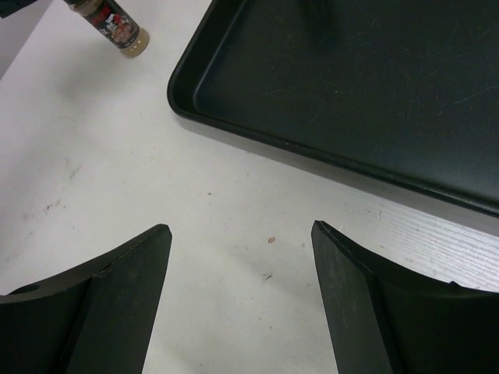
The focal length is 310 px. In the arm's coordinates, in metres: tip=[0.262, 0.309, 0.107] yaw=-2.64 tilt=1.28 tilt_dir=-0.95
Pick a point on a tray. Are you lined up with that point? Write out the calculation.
Tray: at (380, 89)
Going straight down, the gripper lands at: (290, 256)
Offset right in the picture ~ 0.080 m
Offset up in the picture ~ 0.119 m
Picture right, in the arm's axes = (cos(yaw), sin(yaw)) = (cos(-2.64), sin(-2.64)) = (-0.877, -0.481)
Picture up, in the arm's axes = (-sin(yaw), cos(yaw)) = (0.481, -0.877)
Move = offset right * picture right + offset up * picture up = 0.080 * (-0.877, -0.481) + 0.119 * (0.481, -0.877) = (-0.013, -0.143) m
New position = tip + move = (0.262, 0.309) + (-0.013, -0.143) = (0.249, 0.166) m
Distance to move = sqrt((-0.013)**2 + (-0.143)**2) = 0.144 m
Lined up (within 0.02 m)? 0.144 >= 0.02, so no
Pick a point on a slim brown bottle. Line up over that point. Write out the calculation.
Slim brown bottle: at (106, 15)
Going straight down, the gripper lands at: (290, 256)
Offset right in the picture ~ -0.165 m
Offset up in the picture ~ 0.252 m
Picture right, in the arm's axes = (cos(yaw), sin(yaw)) = (cos(-2.64), sin(-2.64)) = (-0.877, -0.481)
Picture up, in the arm's axes = (-sin(yaw), cos(yaw)) = (0.481, -0.877)
Move = offset right * picture right + offset up * picture up = -0.165 * (-0.877, -0.481) + 0.252 * (0.481, -0.877) = (0.266, -0.142) m
New position = tip + move = (0.262, 0.309) + (0.266, -0.142) = (0.528, 0.167) m
Distance to move = sqrt(0.266**2 + (-0.142)**2) = 0.302 m
Lined up before the move (within 0.02 m)? 0.302 >= 0.02, so no
